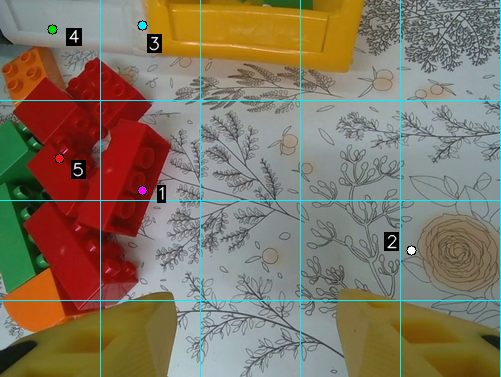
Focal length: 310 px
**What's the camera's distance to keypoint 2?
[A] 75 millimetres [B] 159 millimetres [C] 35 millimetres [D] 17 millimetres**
[B]

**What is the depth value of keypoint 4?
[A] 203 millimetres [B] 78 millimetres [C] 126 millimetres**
[A]

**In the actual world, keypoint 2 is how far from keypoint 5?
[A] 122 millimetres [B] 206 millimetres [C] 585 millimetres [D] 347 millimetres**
[B]

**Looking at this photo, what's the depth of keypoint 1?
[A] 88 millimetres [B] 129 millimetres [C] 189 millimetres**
[C]

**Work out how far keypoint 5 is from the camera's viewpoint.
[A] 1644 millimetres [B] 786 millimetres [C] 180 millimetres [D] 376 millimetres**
[C]

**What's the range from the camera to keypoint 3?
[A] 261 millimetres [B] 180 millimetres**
[B]

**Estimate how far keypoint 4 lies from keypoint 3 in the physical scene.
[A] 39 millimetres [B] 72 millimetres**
[B]

